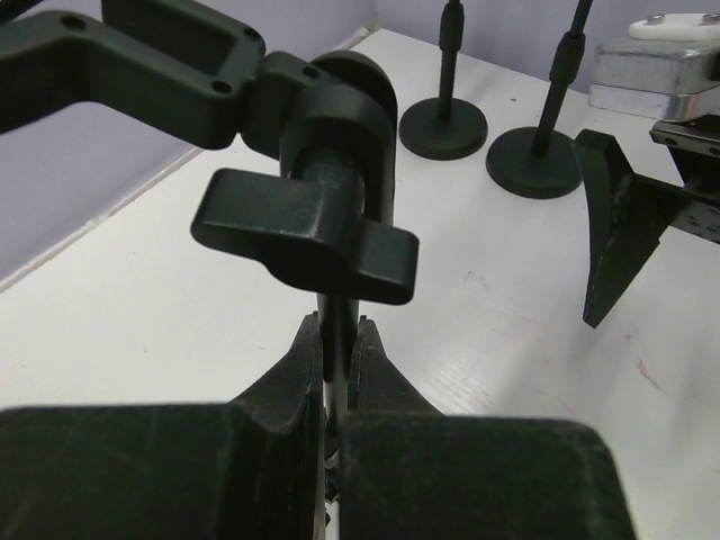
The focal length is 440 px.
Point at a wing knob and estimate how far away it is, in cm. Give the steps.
Location: (306, 239)
Edge pixels: (214, 175), (416, 265)
Span in the image = √((416 − 214)² + (265 − 175)²) = 221 px
True span ≈ 4.6 cm
Depth = focal length × true span / span in the image = 440 × 4.6 / 221 = 9.2 cm
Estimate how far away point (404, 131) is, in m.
0.541
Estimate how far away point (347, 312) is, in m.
0.116
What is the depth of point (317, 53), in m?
0.680
